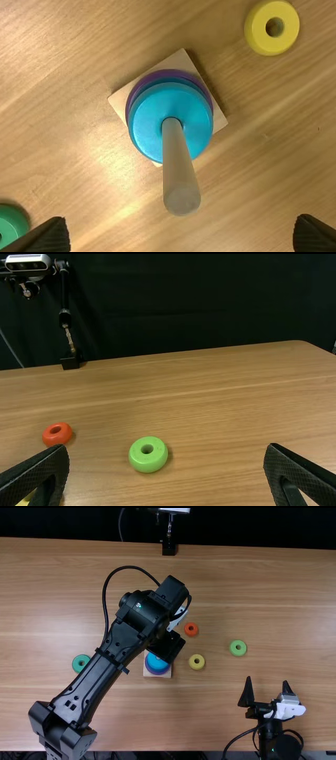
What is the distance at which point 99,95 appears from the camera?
27.7cm

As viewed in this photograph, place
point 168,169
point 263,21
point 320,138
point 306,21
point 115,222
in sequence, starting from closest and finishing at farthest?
point 168,169 → point 263,21 → point 306,21 → point 320,138 → point 115,222

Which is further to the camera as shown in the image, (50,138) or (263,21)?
(50,138)

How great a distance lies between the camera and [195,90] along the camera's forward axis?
21.4cm

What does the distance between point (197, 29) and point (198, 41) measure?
1.2 cm

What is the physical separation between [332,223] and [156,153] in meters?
0.247

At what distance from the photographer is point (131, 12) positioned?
0.258m

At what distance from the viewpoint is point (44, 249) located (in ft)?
0.256

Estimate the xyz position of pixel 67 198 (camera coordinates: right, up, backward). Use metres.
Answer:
(-0.109, -0.078, -0.304)

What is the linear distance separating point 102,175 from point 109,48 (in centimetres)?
13.1

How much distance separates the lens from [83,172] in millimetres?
297

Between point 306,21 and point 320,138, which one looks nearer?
point 306,21

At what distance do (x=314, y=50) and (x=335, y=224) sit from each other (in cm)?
20.5

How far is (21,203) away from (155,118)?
19.9 centimetres

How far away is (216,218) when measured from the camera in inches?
12.37

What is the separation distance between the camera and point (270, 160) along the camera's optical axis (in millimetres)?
297

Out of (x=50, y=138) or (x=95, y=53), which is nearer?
(x=95, y=53)

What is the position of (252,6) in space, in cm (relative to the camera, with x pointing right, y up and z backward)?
(7.9, 11.2, -25.8)

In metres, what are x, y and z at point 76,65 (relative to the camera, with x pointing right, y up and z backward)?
(-0.087, 0.058, -0.269)

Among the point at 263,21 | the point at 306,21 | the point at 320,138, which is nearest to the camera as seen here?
the point at 263,21

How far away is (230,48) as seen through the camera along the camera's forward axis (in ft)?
0.877

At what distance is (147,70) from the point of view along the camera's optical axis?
10.68 inches

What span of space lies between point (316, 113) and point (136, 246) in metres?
0.247
